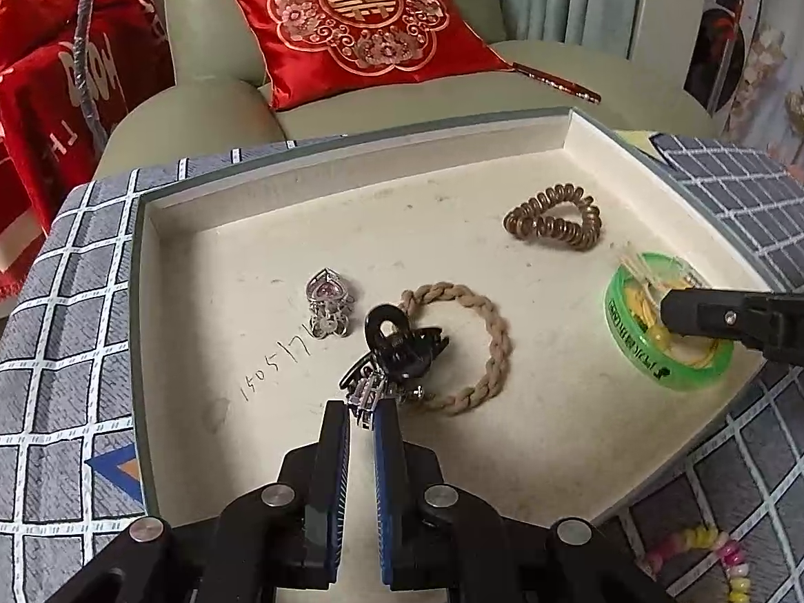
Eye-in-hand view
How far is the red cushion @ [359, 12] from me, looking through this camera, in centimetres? Close to 58.2 centimetres.
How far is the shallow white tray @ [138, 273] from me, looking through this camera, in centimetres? Close to 16.3 centimetres.
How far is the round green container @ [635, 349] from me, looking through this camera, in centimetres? Close to 15.6 centimetres.
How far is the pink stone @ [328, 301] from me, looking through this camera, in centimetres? Close to 17.6 centimetres.
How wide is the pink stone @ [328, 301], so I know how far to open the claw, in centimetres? I'd estimate 2.0 centimetres.
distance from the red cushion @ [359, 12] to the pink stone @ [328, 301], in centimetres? That's roughly 62.7 centimetres.
